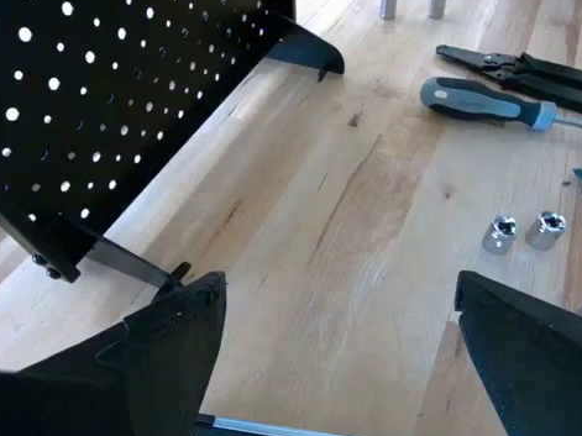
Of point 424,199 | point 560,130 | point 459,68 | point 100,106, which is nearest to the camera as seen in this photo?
point 100,106

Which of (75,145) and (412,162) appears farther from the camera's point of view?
(412,162)

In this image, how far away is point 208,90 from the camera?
321 millimetres

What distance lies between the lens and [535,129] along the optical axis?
0.987 ft

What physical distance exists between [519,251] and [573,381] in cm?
20.4

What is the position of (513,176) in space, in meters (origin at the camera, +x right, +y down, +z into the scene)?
(0.162, -0.030, 0.282)

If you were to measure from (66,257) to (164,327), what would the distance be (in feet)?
0.64

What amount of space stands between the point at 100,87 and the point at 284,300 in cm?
16.1

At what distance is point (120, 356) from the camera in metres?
0.06

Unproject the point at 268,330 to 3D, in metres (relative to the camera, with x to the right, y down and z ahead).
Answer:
(-0.012, 0.064, 0.227)

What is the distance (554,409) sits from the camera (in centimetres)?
6.9

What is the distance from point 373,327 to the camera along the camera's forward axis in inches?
8.75

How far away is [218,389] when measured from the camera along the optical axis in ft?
0.69

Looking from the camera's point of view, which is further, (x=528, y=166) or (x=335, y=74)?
(x=335, y=74)

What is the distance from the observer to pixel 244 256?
0.853 feet

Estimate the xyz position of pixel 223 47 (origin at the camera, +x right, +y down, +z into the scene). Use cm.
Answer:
(-5.3, -13.5, 31.9)

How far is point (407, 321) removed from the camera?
0.22 meters

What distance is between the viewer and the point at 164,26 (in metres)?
0.26

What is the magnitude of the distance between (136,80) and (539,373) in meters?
0.26

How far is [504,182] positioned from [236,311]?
0.21m

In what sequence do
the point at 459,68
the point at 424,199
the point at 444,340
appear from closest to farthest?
1. the point at 444,340
2. the point at 424,199
3. the point at 459,68

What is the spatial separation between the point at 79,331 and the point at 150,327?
0.651ft

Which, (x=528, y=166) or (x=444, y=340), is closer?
(x=444, y=340)
